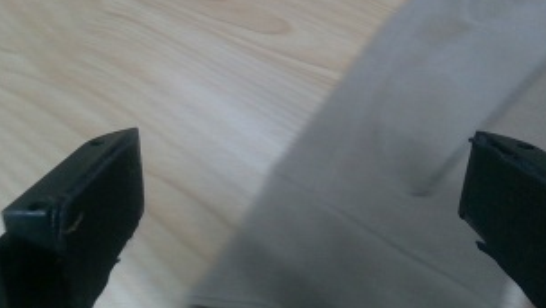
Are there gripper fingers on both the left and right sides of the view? Yes, one on each side
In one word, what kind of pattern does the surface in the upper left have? Woodgrain
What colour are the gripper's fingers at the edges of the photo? Black
Please tell me the depth of the spot at pixel (134, 172) as seen from the camera. (in cm) 9.2
Which has more distance from the camera: the spot at (422, 152) or the spot at pixel (83, 236)? spot at (422, 152)
